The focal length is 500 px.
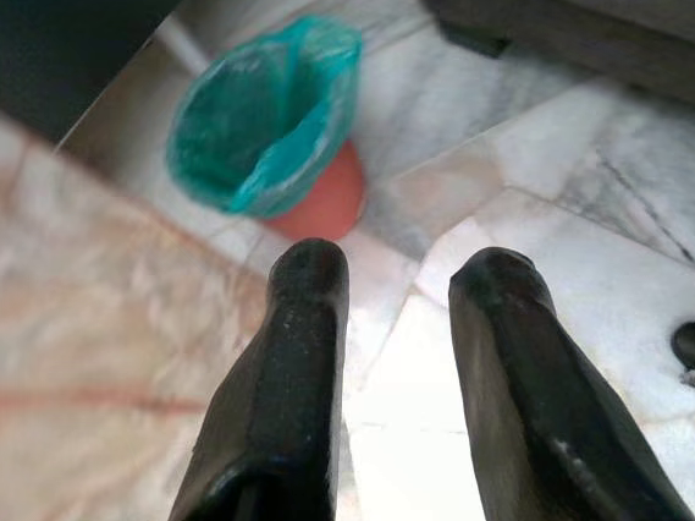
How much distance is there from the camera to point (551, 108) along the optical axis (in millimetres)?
853

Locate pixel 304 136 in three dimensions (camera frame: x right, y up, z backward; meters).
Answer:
(-0.058, 0.167, -0.669)

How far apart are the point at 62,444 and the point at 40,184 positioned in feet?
0.748

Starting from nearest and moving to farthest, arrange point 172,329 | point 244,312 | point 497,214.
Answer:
point 172,329 → point 244,312 → point 497,214

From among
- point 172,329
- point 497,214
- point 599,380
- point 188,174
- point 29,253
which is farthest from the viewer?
point 497,214

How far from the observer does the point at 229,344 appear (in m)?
0.505

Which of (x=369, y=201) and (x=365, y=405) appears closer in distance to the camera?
(x=365, y=405)

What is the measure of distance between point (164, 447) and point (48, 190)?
1.019 ft

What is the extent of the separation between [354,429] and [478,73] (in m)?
0.677

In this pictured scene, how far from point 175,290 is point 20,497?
0.657ft

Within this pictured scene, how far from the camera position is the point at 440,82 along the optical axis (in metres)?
0.943

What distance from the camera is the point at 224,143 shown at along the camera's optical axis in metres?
0.814

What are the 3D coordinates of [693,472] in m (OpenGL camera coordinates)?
(0.437, -0.268, -0.609)

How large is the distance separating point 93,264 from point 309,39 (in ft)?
1.619

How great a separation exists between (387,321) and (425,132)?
1.184ft

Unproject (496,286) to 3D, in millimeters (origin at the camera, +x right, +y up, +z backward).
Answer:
(26, -5, -86)

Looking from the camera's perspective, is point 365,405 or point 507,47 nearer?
point 365,405

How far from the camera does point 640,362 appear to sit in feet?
2.205

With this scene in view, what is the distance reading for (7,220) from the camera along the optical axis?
29.4 cm

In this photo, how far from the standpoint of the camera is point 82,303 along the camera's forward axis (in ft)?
1.171

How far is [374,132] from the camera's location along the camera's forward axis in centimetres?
95.7

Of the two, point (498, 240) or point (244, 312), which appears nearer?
point (244, 312)

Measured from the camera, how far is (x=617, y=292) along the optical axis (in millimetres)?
715
